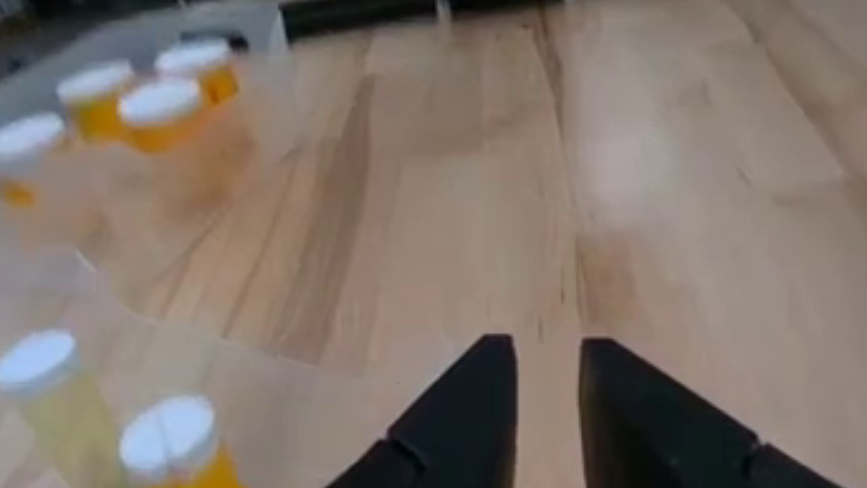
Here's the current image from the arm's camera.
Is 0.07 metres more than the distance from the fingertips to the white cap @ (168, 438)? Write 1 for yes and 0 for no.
0

